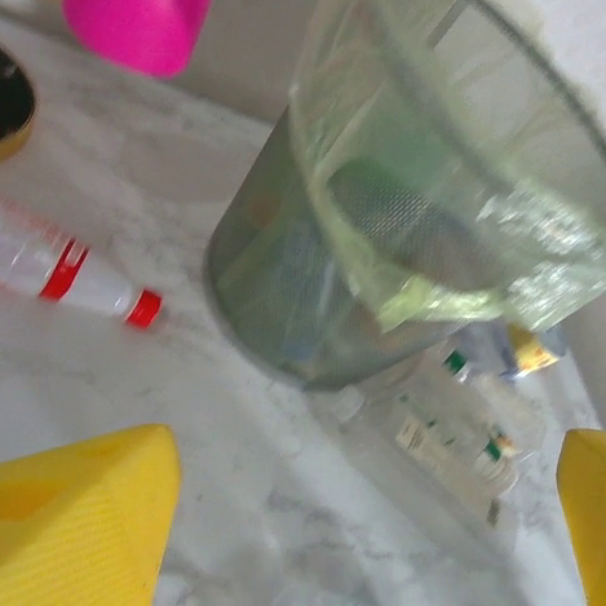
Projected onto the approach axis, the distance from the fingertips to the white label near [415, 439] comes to 10in.
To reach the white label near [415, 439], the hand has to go right.
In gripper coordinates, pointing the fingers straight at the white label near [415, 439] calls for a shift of 2in to the right and 10in down.
